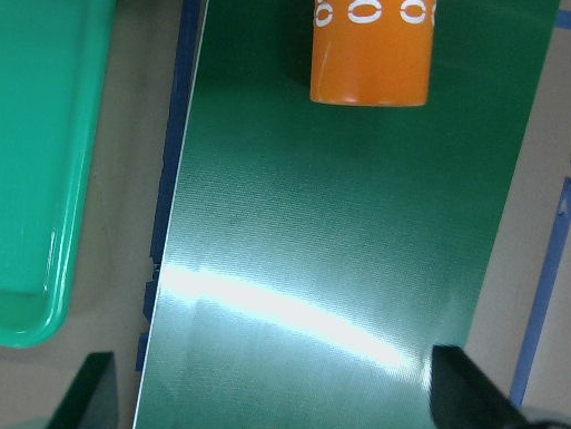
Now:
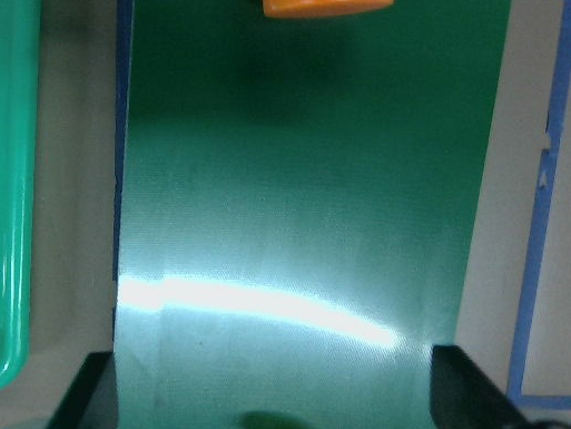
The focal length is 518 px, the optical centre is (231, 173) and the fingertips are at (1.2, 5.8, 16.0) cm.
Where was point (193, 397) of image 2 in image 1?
[215, 391]
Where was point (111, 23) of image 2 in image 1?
[176, 16]
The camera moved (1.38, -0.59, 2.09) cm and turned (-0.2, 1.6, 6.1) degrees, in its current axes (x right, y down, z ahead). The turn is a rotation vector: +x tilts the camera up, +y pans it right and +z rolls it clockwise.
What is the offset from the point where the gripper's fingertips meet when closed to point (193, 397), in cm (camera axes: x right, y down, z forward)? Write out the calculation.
Same point in image 1: (215, 391)
Lens distortion: small
Without the rotation = (215, 391) rotated by (0.2, -1.6, -6.1) degrees = (224, 390)
Parallax in x = 224 − 193 = 31 px
Pixels from centre = 224 − 231 = -7 px
Depth = (focal length × move right − pixels from centre × move ahead) / parallax = (518 × 1.38 − (-7) × 2.09) / 31 = (714.84 − (-14.63)) / 31 = 729.47 / 31 = 23.5 cm
Right of the camera = (x − centre x) × depth / focal length = (193 − 231) × 23.5 / 518 = -1.7 cm
Down from the camera = (y − centre y) × depth / focal length = (397 − 173) × 23.5 / 518 = 10.2 cm
Offset = (right, down, depth) − fingertips = (-1.7, 10.2, 23.5) − (1.2, 5.8, 16.0) = (-2.9, 4.4, 7.5) cm
Would the fingertips close on that exact spot? no
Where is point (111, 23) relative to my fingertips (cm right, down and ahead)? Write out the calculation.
Same point in image 1: (176, 16)
Lens distortion: small
Without the rotation = (176, 16) rotated by (0.2, -1.6, -6.1) degrees = (145, 21)
Parallax in x = 145 − 111 = 34 px
Pixels from centre = 145 − 231 = -86 px
Depth = (focal length × move right − pixels from centre × move ahead) / parallax = (518 × 1.38 − (-86) × 2.09) / 34 = (714.84 − (-179.74)) / 34 = 894.58 / 34 = 26.3 cm
Right of the camera = (x − centre x) × depth / focal length = (111 − 231) × 26.3 / 518 = -6.1 cm
Down from the camera = (y − centre y) × depth / focal length = (23 − 173) × 26.3 / 518 = -7.6 cm
Offset = (right, down, depth) − fingertips = (-6.1, -7.6, 26.3) − (1.2, 5.8, 16.0) = (-7.3, -13.4, 10.3) cm
Would the fingertips close on that exact spot? no
